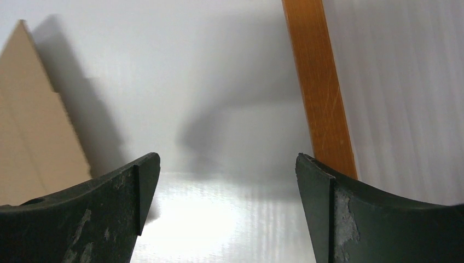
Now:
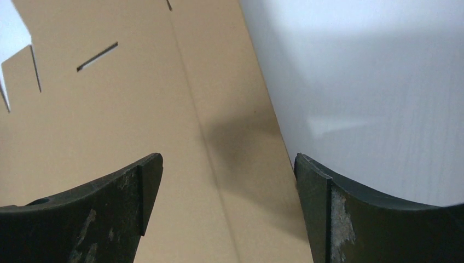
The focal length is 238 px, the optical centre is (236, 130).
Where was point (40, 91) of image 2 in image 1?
out of view
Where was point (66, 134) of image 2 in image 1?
out of view
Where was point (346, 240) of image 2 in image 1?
on the gripper
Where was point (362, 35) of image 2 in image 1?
out of view
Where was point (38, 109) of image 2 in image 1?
out of view
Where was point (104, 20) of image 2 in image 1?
out of view
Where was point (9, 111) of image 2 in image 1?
out of view
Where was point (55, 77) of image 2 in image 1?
out of view
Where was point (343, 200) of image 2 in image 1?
on the gripper
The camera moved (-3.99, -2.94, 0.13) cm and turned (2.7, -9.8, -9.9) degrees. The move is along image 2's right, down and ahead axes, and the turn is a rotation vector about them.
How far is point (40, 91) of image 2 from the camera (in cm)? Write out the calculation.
Match in image 1: out of view, so can't triangulate
Depth by eye ~ 25.6 cm
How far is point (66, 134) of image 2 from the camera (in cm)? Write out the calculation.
Match in image 1: out of view, so can't triangulate
Depth by eye ~ 24.0 cm
